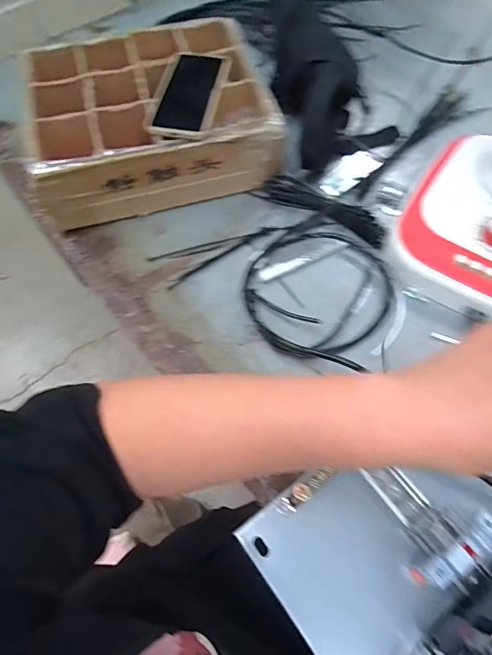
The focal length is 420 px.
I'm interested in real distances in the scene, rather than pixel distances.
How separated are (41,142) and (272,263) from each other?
0.34 meters

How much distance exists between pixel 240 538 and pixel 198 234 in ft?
1.31

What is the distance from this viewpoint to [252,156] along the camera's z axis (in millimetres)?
584

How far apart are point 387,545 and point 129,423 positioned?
311 mm

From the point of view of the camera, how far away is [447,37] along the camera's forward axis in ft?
2.43

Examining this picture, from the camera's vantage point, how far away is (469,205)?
1.803 feet

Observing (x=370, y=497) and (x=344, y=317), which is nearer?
(x=370, y=497)

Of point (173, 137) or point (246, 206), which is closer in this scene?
point (173, 137)

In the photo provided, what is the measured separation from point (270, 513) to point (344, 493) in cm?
7.8

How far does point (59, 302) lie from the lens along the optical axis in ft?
4.34

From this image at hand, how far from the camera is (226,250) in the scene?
1.912 feet

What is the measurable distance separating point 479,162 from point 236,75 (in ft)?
1.19

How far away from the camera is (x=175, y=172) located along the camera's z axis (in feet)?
1.88

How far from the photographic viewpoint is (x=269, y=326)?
50.0cm

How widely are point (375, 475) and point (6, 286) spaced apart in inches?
48.76

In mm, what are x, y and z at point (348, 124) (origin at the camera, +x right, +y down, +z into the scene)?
(175, -348, 720)

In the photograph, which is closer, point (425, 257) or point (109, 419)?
point (109, 419)

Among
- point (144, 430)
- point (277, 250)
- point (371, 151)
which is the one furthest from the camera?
point (371, 151)

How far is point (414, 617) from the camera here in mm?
390

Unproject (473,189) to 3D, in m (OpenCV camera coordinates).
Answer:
(0.303, -0.184, 0.562)

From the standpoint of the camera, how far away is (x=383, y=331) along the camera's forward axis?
527mm

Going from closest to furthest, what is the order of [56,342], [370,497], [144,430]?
1. [144,430]
2. [370,497]
3. [56,342]

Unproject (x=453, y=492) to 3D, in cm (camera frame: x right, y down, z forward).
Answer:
(21.6, 17.2, 43.8)
